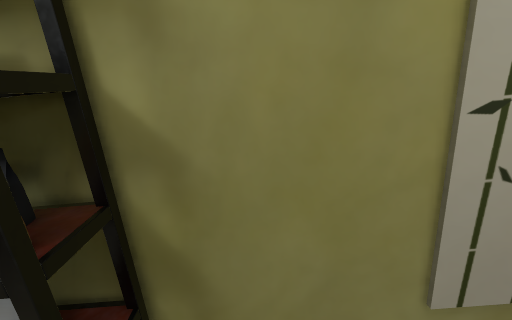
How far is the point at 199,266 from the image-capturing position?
94.2 cm

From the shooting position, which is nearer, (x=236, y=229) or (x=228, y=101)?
(x=228, y=101)

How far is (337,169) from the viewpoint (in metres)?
0.834

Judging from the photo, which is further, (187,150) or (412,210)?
(412,210)

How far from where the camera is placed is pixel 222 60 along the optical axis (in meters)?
0.732

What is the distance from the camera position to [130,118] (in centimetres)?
77.8

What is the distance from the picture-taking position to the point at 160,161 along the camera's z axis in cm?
82.0

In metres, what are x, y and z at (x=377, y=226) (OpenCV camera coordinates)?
(0.434, 0.238, 0.899)

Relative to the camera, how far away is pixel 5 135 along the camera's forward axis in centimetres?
79.0

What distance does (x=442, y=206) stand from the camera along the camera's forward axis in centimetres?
86.2

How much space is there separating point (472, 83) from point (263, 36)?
0.619 m

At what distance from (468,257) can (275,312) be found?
0.742 m

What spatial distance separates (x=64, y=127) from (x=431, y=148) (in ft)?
3.832

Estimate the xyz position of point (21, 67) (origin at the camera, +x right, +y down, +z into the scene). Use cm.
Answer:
(-68.2, -26.9, 73.2)

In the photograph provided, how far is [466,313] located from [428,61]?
3.335ft

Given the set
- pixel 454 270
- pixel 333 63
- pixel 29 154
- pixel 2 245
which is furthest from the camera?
pixel 454 270

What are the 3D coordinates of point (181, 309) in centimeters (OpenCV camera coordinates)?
(-29.6, 59.5, 100.1)

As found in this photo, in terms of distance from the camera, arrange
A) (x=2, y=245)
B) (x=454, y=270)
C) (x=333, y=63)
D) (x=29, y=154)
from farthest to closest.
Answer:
(x=454, y=270)
(x=29, y=154)
(x=333, y=63)
(x=2, y=245)

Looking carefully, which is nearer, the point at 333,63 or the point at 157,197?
the point at 333,63

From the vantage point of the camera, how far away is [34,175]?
0.830m

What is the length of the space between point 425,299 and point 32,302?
1257 millimetres

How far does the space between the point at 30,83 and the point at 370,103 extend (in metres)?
0.876

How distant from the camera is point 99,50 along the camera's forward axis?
0.721 metres
